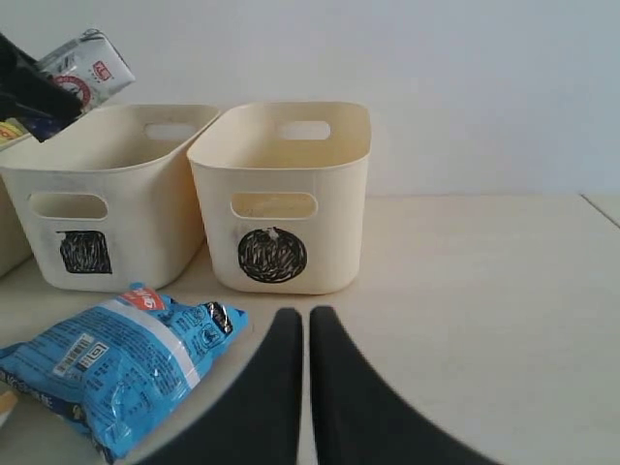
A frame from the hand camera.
Query: Give the depth of the spot at (182, 67) relative to the camera.
Result: 0.620 m from the camera.
Query: What depth does the camera see the spot at (281, 44) at?
Result: It's roughly 0.600 m from the lens.
Query: How much distance separates the camera from the spot at (412, 231)?
Result: 0.604 m.
Query: Estimate the distance from the camera to the spot at (429, 168).
Result: It's roughly 0.673 m from the lens.
